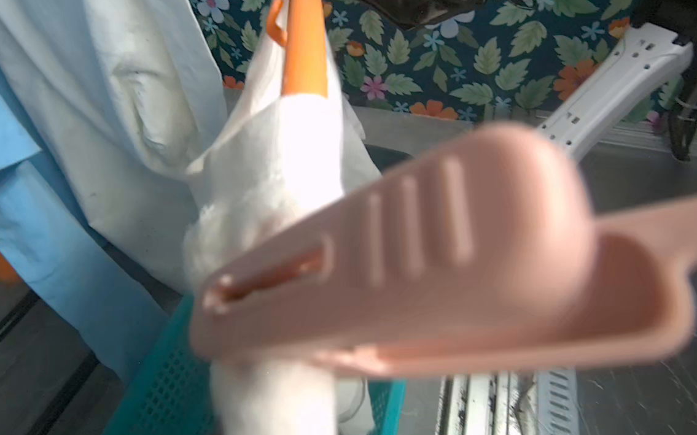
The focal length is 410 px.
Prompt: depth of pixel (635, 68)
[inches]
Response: Around 20.6 in.

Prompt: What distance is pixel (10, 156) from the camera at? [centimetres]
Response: 22.7 cm, roughly.

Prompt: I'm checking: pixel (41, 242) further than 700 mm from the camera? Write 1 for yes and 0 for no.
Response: 0

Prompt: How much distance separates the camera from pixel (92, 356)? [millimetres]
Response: 535 mm, roughly.

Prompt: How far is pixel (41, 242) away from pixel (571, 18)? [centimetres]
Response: Approximately 80.9 cm.

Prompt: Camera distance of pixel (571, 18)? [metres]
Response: I'd say 0.718 m.

